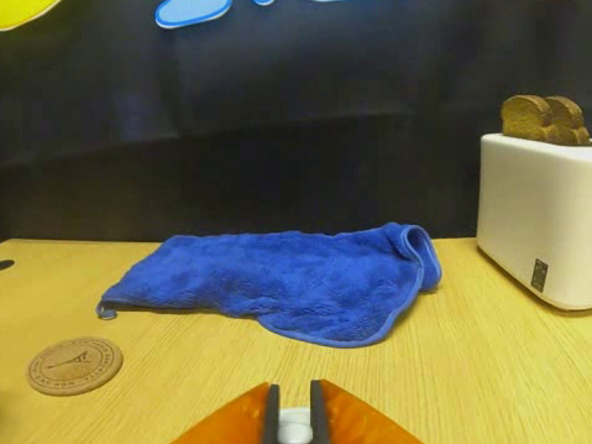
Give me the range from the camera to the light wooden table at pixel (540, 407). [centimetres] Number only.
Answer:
18.9
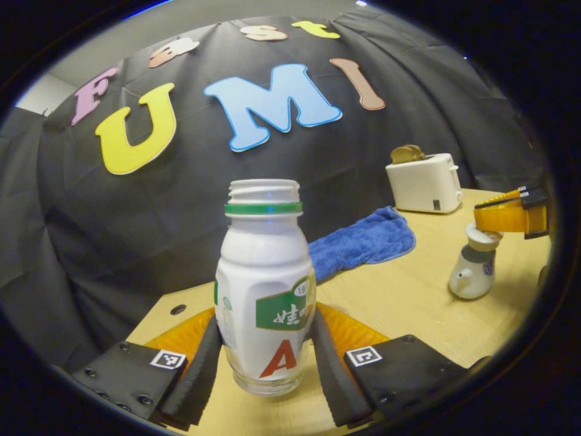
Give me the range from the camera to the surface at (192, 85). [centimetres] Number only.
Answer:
44.3
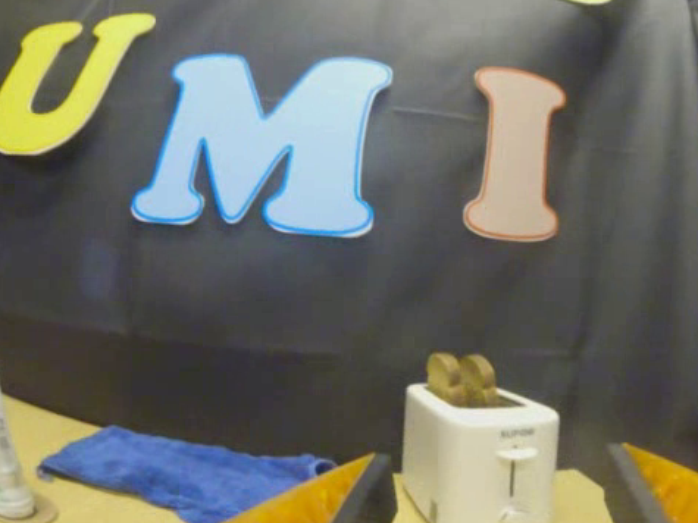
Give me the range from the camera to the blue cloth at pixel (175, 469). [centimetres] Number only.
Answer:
49.5
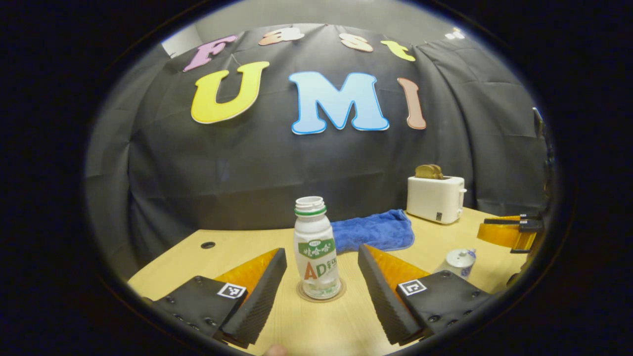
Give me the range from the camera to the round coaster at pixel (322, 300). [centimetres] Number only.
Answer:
20.1
